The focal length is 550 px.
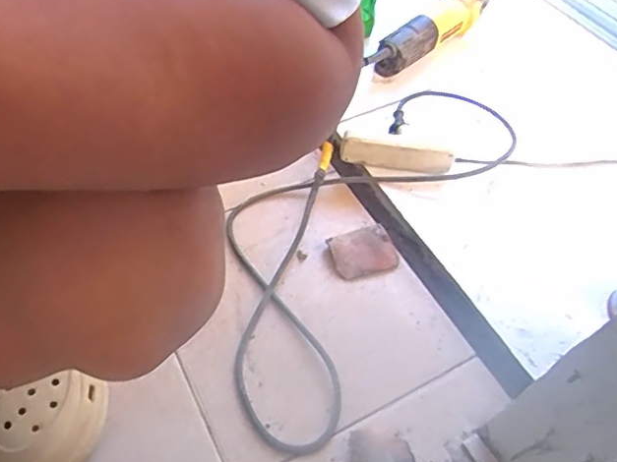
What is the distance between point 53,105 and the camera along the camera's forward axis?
0.408 feet

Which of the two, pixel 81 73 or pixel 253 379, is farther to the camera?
pixel 253 379

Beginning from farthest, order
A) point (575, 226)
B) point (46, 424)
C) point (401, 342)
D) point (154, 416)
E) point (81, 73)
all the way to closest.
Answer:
point (575, 226) > point (401, 342) > point (154, 416) > point (46, 424) > point (81, 73)

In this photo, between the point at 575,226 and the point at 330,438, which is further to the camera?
the point at 575,226

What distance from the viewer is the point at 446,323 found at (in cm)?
64.7

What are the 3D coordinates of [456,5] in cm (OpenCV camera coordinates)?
(23.4, -36.2, 87.6)

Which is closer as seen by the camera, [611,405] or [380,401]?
[611,405]

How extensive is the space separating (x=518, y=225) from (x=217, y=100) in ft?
2.049

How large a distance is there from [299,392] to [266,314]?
0.095m

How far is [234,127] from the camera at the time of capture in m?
0.176

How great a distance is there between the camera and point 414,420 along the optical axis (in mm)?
578

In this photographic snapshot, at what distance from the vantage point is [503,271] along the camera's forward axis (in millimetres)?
666

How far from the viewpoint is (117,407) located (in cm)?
55.0

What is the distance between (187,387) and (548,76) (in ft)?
2.964

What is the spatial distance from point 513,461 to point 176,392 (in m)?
0.327

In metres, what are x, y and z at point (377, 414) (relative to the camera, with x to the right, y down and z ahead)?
(0.067, 0.183, 0.569)

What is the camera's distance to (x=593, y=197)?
745mm

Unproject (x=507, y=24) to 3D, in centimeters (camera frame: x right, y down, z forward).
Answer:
(39.9, -42.0, 111.5)

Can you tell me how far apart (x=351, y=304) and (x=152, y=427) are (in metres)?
0.256

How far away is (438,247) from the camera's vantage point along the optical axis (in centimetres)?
67.0

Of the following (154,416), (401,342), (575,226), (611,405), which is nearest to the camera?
(611,405)

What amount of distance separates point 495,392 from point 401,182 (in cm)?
27.1

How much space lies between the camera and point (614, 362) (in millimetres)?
387
